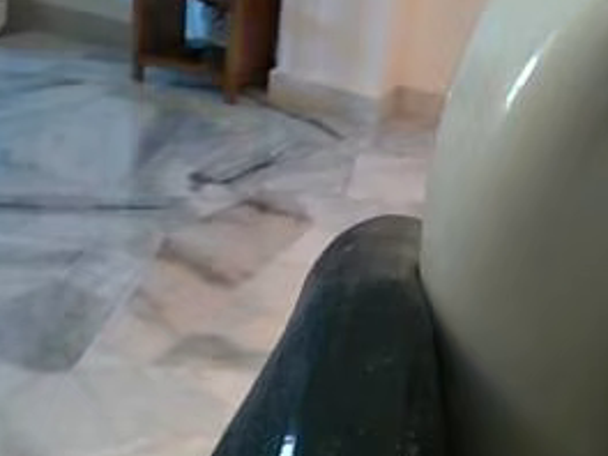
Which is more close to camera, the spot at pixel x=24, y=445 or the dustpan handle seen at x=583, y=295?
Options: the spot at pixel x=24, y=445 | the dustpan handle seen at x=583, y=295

the dustpan handle seen at x=583, y=295

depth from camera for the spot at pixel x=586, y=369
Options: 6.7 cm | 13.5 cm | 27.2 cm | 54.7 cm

6.7 cm

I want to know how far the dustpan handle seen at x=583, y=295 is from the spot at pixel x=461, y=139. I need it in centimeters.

1.5 cm.

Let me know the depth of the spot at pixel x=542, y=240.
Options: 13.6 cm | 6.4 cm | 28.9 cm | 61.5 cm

6.4 cm

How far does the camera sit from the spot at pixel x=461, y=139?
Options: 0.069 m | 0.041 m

0.069 m

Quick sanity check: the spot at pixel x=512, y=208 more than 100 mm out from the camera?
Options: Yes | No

No

